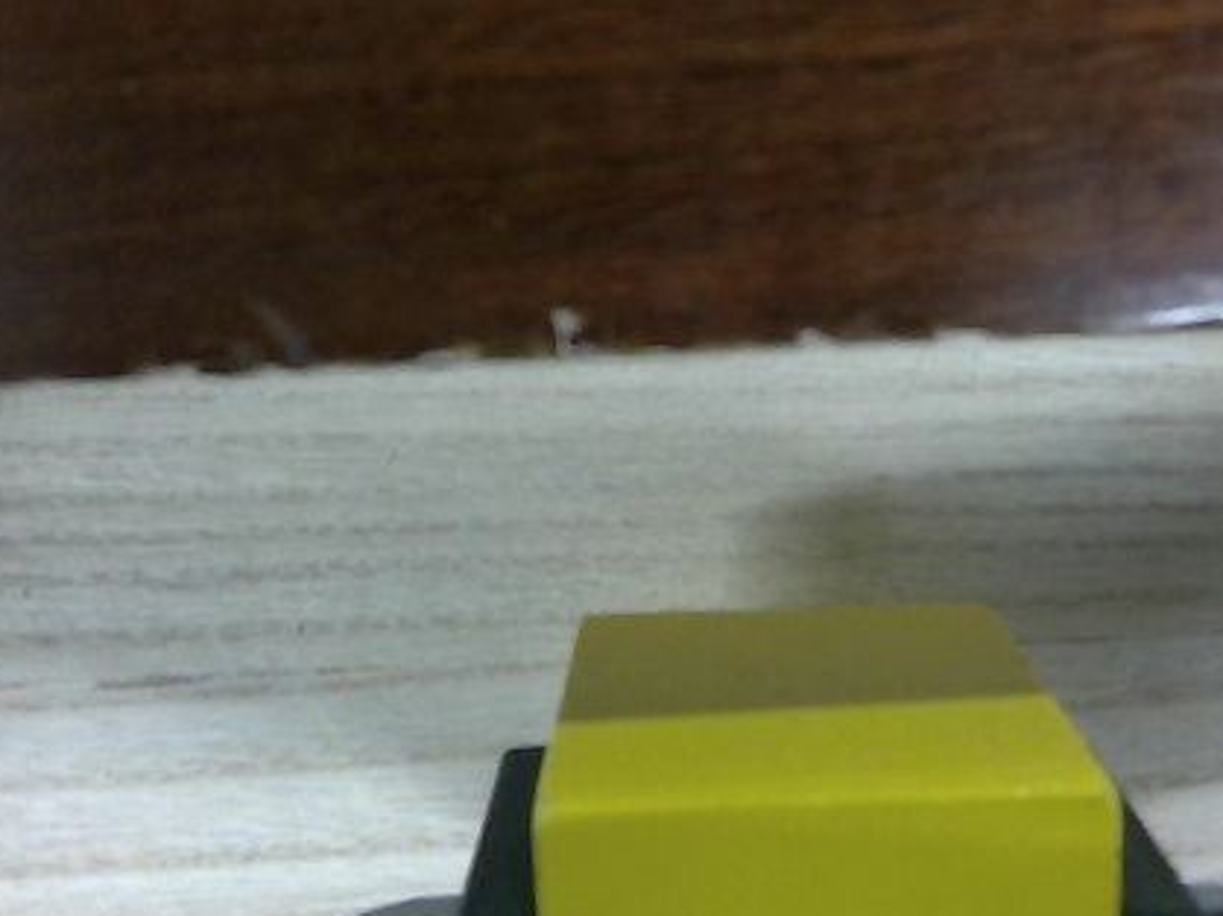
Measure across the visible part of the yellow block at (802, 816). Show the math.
Real span ≈ 4.9 cm
Endpoints: (536, 816), (1119, 816)
Apparent span = 1119 - 536 = 583 px
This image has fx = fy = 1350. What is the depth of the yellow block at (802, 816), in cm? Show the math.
Depth = focal length · real span / apparent span = 1350 · 4.9 / 583 = 11.3 cm
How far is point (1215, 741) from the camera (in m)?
0.20
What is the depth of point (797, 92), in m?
0.10
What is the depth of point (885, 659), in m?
0.14
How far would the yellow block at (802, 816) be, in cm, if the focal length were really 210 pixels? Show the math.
Depth = focal length · real span / apparent span = 210 · 4.9 / 583 = 1.8 cm
